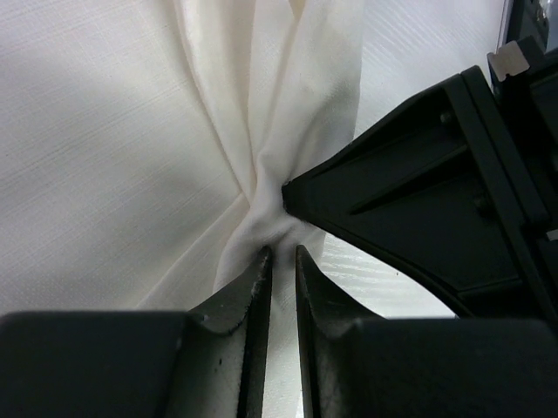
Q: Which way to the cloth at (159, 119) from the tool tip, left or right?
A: Left
